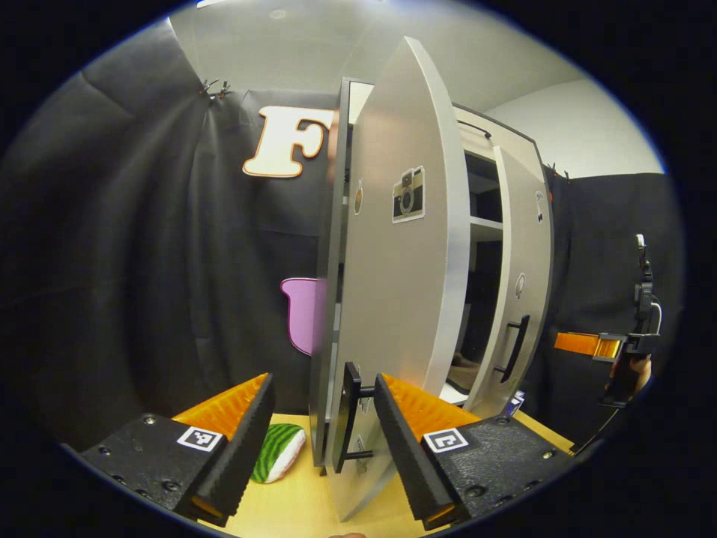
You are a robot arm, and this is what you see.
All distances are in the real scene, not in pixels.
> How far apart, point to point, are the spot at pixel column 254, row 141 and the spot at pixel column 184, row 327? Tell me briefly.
Looks like 61.6 centimeters.
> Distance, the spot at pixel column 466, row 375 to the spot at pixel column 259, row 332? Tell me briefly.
Estimated: 56.6 centimeters.
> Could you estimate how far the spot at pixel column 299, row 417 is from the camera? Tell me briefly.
That's 64.5 centimeters.
